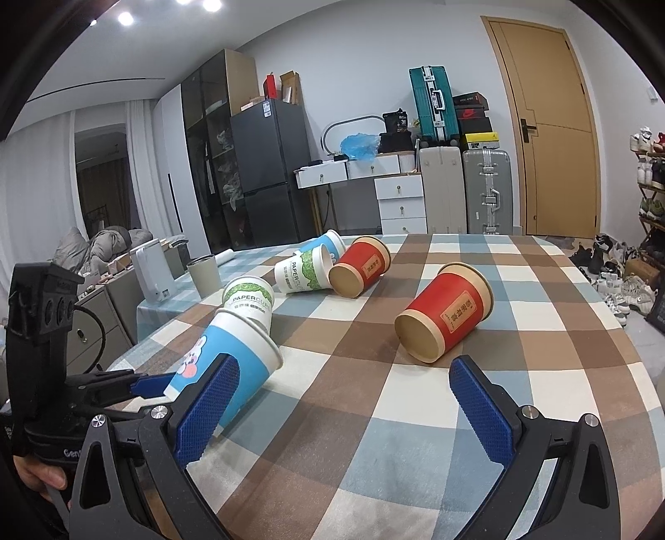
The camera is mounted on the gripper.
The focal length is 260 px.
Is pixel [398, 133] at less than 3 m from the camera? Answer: Yes.
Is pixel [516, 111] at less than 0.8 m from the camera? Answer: No.
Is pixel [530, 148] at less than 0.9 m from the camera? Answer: No.
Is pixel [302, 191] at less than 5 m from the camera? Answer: Yes.
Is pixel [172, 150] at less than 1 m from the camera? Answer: No.
